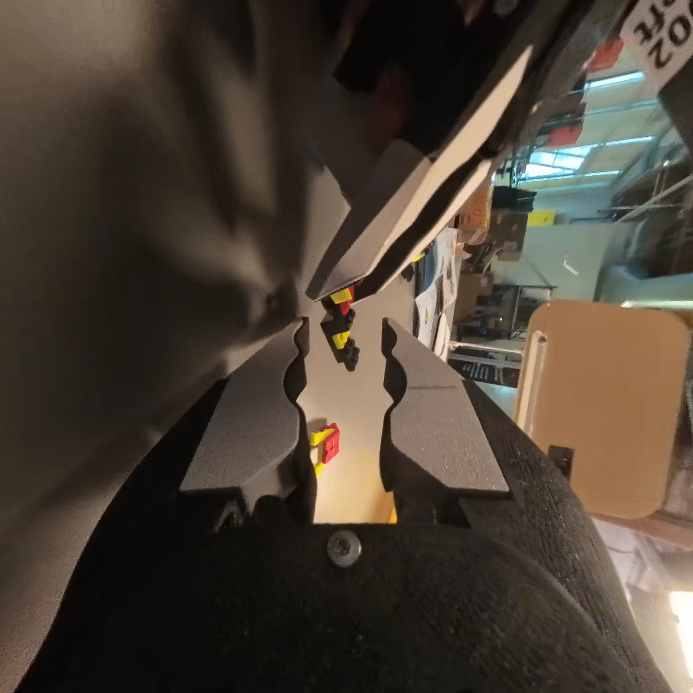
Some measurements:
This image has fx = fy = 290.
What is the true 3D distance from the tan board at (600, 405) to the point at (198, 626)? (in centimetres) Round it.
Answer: Roughly 63 cm.
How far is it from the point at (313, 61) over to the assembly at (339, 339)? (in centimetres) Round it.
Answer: roughly 13 cm
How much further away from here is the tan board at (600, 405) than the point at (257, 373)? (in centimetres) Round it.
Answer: Something like 39 cm.
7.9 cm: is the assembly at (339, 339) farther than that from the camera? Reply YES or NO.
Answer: YES
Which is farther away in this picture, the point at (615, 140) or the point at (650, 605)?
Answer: The point at (615, 140), it's more distant.
